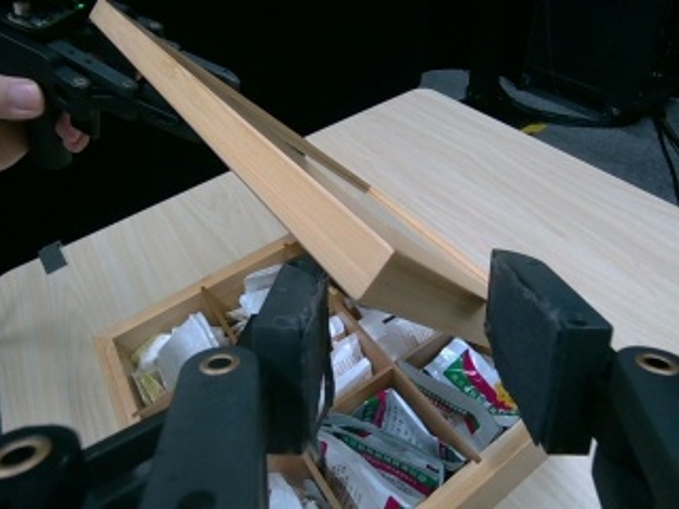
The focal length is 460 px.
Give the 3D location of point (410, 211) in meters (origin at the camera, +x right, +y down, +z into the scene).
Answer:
(0.076, -0.046, 0.485)

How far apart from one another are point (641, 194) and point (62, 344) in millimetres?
579

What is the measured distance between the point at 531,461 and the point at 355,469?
0.355 ft

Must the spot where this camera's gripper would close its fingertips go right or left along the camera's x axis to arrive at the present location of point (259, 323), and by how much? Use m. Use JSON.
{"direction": "left", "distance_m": 0.028}

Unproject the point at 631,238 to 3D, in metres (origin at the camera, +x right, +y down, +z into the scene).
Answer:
(0.274, -0.015, 0.415)

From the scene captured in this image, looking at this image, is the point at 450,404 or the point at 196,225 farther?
the point at 196,225

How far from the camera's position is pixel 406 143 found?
57.8 cm

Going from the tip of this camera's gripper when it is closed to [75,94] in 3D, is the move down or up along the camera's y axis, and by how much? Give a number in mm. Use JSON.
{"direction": "up", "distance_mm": 85}

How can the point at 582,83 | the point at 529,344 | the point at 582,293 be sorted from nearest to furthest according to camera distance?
the point at 529,344, the point at 582,293, the point at 582,83

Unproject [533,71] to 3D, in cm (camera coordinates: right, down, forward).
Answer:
(73.9, -69.9, 170.3)

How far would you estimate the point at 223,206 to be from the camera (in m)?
0.538

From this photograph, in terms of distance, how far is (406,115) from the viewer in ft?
2.055

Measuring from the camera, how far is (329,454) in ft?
0.820

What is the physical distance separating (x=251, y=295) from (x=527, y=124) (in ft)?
5.451

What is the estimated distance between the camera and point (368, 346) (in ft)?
0.964

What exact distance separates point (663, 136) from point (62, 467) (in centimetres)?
192.4

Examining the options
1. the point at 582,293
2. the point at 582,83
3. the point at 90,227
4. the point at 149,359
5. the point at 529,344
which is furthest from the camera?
the point at 582,83

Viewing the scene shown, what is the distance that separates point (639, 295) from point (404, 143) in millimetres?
321

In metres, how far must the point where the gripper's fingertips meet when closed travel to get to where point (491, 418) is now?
0.168

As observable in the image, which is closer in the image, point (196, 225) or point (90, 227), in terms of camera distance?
point (196, 225)

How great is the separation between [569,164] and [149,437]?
540 mm

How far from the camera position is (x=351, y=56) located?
1332 millimetres

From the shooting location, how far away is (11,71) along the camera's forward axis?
0.241 meters

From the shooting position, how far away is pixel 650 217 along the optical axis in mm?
431

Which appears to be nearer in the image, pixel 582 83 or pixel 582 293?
pixel 582 293

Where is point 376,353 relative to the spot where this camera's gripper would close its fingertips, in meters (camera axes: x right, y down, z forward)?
(0.007, 0.055, 0.174)

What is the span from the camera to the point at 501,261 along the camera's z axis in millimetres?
91
